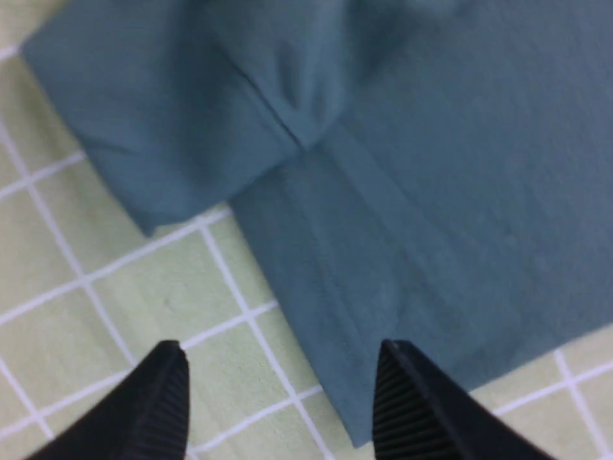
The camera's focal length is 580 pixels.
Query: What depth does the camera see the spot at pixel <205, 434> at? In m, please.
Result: 0.220 m
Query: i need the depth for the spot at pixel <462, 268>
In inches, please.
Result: 8.1 in
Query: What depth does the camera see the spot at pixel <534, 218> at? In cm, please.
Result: 20.2 cm
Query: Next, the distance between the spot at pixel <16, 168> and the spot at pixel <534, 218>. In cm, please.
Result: 17.6 cm
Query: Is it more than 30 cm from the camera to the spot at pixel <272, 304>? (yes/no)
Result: no
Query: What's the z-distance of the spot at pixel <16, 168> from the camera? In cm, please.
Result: 19.0 cm
